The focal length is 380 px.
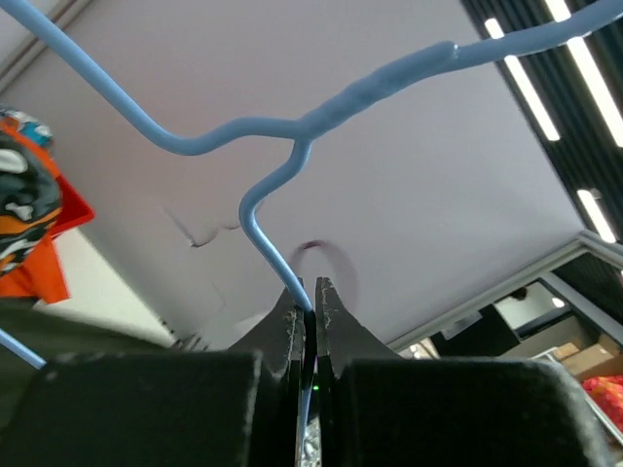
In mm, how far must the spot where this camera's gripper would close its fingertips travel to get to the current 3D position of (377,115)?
723

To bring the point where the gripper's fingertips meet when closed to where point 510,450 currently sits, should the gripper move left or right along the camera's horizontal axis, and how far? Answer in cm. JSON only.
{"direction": "right", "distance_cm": 1.7}

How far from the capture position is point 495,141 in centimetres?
80.4

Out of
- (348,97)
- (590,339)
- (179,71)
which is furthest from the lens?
(590,339)

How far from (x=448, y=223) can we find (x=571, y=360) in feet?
14.201

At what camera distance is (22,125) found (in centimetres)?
74.6

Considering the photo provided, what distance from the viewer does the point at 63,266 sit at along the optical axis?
30.29 inches

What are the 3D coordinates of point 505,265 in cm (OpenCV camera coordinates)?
(44.3, 7.8, 88.3)

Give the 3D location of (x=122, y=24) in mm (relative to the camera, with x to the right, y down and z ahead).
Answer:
(-410, -438, 801)

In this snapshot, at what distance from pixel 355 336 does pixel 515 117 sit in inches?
33.50

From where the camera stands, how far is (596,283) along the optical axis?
15.609 feet

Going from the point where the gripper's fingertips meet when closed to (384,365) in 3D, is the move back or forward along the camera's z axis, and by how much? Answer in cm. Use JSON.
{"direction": "back", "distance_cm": 11.6}

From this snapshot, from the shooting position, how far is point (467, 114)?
2.602 feet

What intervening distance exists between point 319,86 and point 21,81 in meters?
0.674

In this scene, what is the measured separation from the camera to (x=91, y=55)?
2.701 feet

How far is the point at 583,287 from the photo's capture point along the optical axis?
4.803m

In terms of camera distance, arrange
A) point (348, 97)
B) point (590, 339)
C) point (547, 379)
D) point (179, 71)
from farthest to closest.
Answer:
point (590, 339) > point (179, 71) > point (348, 97) > point (547, 379)

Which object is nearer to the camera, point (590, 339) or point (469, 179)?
point (469, 179)

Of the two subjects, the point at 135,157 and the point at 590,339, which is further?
the point at 590,339

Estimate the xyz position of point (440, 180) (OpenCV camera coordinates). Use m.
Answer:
(0.275, -0.114, 0.838)

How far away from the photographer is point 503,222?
85.3cm

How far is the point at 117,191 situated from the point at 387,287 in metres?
0.691

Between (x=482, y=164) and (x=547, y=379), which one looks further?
(x=482, y=164)

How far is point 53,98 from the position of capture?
2.813 ft

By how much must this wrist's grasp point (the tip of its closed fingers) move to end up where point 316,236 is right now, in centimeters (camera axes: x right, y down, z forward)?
(0.5, -0.7, 74.9)
